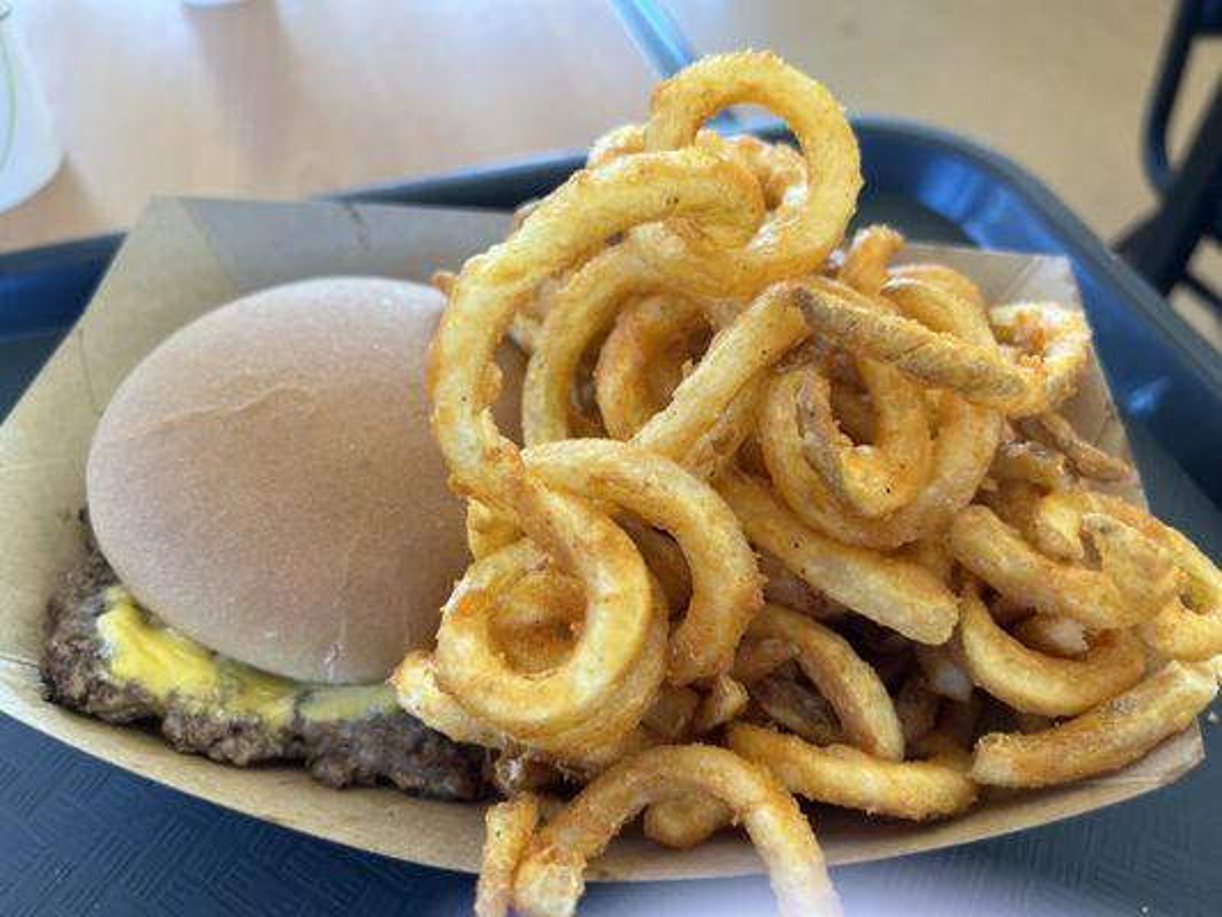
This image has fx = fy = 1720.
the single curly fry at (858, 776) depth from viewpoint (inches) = 13.9
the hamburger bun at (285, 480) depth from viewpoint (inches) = 16.1
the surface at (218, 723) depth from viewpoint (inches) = 15.5
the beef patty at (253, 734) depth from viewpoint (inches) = 15.6
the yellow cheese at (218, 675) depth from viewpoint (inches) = 15.8
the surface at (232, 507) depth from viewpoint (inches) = 16.0
